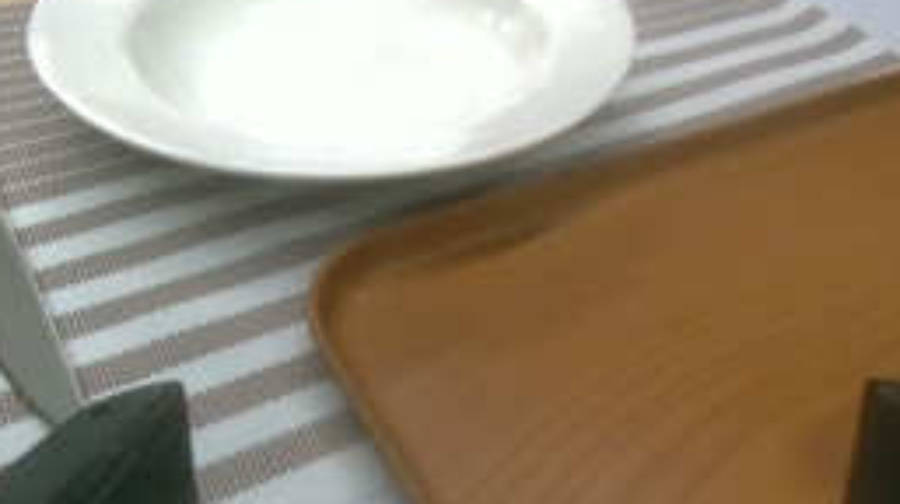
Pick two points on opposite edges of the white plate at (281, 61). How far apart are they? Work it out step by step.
Physical span ~ 19.3 cm
Edge pixels: (33, 63), (628, 63)
Apparent span = 628 - 33 = 595 px
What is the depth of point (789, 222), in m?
0.256
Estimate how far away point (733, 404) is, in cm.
20.3
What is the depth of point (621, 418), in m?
0.198
